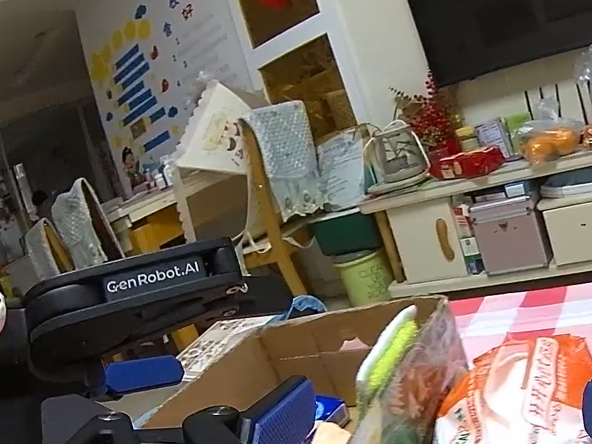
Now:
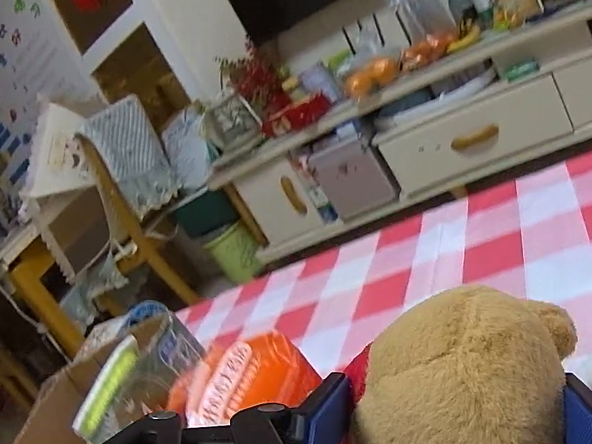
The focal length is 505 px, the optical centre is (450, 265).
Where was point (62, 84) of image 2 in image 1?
[225, 71]
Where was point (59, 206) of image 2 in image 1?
[202, 183]
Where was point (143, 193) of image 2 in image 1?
[291, 197]
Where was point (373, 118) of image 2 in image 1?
[540, 184]
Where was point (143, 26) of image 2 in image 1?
[324, 37]
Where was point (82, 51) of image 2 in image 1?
[254, 44]
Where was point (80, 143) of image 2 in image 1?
[241, 129]
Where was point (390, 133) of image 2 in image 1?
[556, 202]
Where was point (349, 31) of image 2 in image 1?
[530, 95]
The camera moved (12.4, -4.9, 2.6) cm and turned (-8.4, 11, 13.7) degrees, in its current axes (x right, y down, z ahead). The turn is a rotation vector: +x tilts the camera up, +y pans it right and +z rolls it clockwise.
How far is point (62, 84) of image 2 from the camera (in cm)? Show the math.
Match in image 1: (225, 71)
Lens distortion: too large to triangulate
Depth ~ 155.7 cm
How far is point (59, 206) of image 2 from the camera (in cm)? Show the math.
Match in image 1: (202, 183)
Lens distortion: too large to triangulate
Depth ~ 126.7 cm
